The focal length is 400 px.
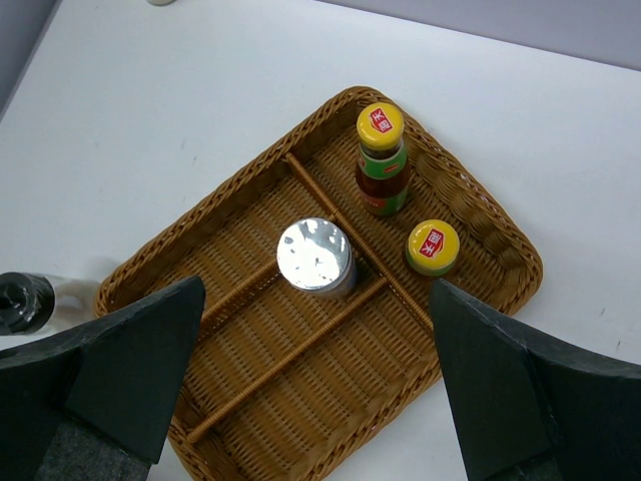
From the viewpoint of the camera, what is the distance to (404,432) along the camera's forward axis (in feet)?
1.37

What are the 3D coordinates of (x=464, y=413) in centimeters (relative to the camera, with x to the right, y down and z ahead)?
(3.8, 4.9, 11.0)

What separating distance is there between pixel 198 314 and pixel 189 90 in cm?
46.2

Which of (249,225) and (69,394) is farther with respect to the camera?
(249,225)

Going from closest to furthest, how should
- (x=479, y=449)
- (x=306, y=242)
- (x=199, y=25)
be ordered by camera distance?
(x=479, y=449) < (x=306, y=242) < (x=199, y=25)

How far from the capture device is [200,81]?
1.726ft

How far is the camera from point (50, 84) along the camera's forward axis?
1.808 ft

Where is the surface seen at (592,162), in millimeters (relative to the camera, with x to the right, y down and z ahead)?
(308, -88, 454)

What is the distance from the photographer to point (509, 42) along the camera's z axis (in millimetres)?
494

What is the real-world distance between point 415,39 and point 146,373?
52.5 cm

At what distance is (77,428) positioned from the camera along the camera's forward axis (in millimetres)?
77

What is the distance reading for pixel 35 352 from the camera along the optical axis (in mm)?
78

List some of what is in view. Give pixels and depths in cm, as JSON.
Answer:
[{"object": "wicker tray", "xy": [481, 214], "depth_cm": 40.7}]

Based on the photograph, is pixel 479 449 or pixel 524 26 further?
pixel 524 26

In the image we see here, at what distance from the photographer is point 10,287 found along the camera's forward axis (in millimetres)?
372

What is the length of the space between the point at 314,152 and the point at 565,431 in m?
0.44

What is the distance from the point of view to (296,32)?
0.53 m

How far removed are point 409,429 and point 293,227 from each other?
10.35 inches
